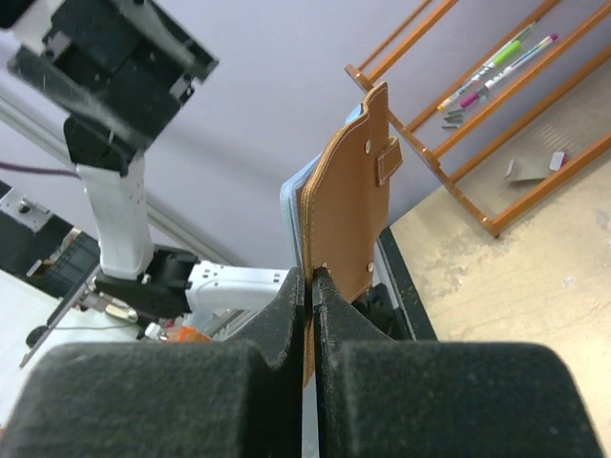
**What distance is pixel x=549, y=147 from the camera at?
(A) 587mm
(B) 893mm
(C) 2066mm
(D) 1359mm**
A

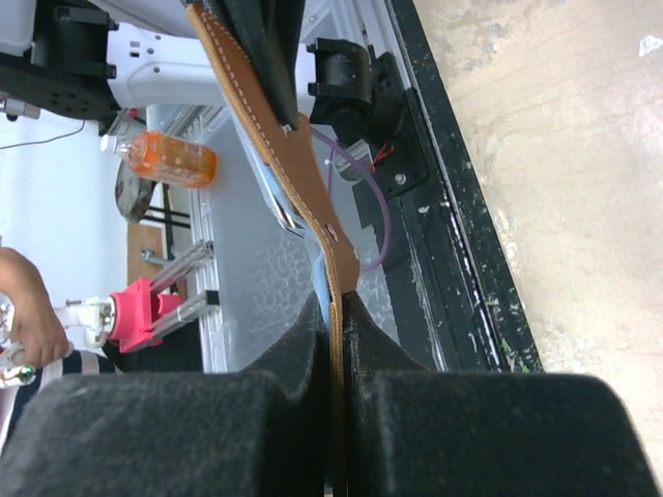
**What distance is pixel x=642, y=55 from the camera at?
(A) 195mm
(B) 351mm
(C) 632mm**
B

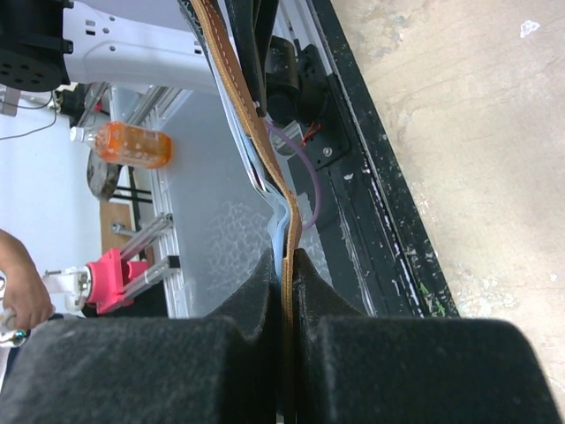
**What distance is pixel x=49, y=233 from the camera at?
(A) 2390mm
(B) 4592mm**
A

